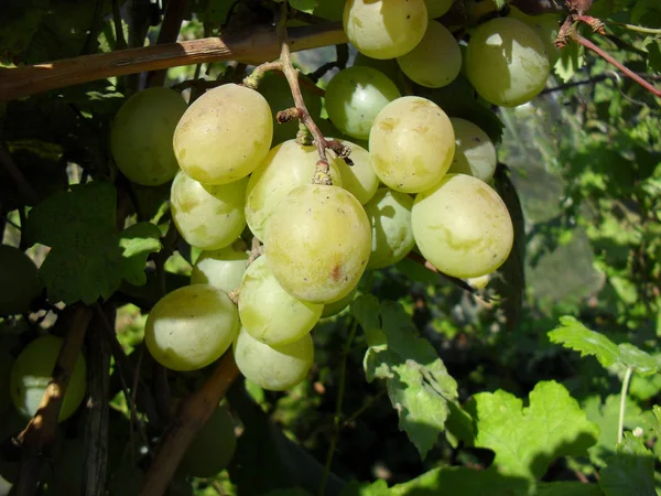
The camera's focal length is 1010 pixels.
Q: What's the distance to the green leaf at [407, 370] from the camera position?
A: 25.0 cm
Q: What's farther from the viewpoint: the surface at [28, 386] or the green grape at [318, 243]?
A: The surface at [28, 386]
Q: Could you estimate how far the surface at [401, 340] is from the camera?
A: 25.7 cm
Q: depth from camera for the surface at [96, 245]
A: 22.6 cm
Q: The surface at [518, 9] — depth?
A: 23.3 cm
Q: So how far is the surface at [96, 245] from the surface at [518, 9]?
A: 11.0 cm
